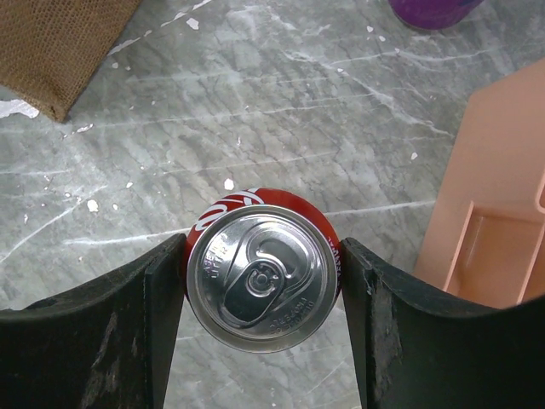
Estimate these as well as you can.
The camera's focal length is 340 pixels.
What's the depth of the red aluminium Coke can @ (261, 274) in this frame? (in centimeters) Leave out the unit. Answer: 12.0
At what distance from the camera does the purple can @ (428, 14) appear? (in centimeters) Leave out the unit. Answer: 21.0
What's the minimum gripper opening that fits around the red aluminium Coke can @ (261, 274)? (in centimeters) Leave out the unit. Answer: 5.6
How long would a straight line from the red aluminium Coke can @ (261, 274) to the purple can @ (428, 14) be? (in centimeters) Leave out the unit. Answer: 19.8
